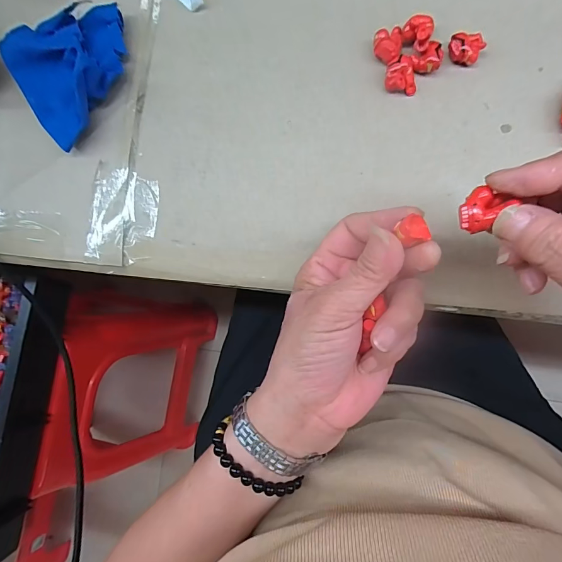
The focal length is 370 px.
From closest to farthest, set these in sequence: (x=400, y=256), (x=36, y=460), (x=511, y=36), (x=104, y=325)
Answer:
(x=400, y=256), (x=511, y=36), (x=36, y=460), (x=104, y=325)

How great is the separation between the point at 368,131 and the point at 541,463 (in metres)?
0.28

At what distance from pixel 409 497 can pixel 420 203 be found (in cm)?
18.9

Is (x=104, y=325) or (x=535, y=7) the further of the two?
(x=104, y=325)

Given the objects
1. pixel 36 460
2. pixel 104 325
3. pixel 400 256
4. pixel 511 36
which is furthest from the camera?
pixel 104 325

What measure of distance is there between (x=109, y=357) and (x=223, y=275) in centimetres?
51.5

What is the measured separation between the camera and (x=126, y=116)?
0.935 feet

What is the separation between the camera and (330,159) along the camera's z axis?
25.5 centimetres

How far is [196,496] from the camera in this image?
23.0 centimetres

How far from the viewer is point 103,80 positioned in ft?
0.90

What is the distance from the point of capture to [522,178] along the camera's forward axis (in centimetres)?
14.8

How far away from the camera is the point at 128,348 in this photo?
2.403 ft

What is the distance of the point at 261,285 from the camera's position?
0.26m

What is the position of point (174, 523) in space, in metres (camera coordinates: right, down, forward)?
(-0.069, 0.159, 0.234)

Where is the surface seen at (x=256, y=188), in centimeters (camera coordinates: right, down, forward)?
(-1.7, -6.5, 26.2)

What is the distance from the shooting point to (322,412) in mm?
199

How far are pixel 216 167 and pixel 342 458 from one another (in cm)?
22.9

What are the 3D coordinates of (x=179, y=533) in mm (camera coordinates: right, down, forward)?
(-65, 163, 231)

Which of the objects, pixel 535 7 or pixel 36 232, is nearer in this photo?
pixel 535 7

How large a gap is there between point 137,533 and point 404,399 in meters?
0.23

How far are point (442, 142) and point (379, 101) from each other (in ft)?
0.17

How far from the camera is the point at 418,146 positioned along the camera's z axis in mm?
246

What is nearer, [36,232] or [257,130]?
[257,130]
